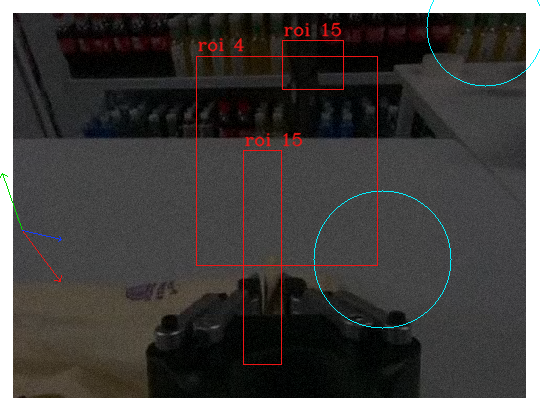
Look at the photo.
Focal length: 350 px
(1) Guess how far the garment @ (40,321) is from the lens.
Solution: Roughly 0.269 m.
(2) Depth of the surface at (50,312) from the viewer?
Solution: Roughly 0.287 m.
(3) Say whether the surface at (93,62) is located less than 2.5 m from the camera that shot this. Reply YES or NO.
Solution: YES.
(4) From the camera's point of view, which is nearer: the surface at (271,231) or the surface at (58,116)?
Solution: The surface at (271,231).
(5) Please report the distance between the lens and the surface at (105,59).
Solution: Roughly 1.305 m.
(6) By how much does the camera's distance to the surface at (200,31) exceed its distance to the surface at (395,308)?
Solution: Roughly 0.951 m.
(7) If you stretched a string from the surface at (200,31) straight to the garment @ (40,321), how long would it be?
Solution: Roughly 1.201 m.
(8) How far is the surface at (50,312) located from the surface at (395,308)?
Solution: Roughly 0.291 m.
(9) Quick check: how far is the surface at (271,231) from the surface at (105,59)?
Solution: Roughly 1.264 m.
